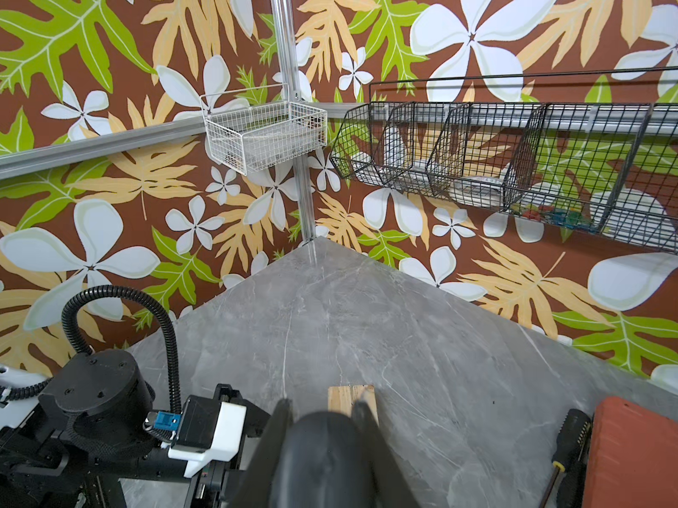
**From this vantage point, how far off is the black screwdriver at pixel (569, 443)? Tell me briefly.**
It's 42.8 cm away.

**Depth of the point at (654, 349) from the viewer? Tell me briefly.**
About 52.7 cm from the camera.

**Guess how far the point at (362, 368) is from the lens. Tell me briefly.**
It's about 56.6 cm away.

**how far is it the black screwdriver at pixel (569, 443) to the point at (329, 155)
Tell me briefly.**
About 75.0 cm.

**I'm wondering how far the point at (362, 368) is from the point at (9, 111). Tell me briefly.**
73.0 cm or so.

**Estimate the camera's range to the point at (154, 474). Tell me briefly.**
25.6 cm, roughly.

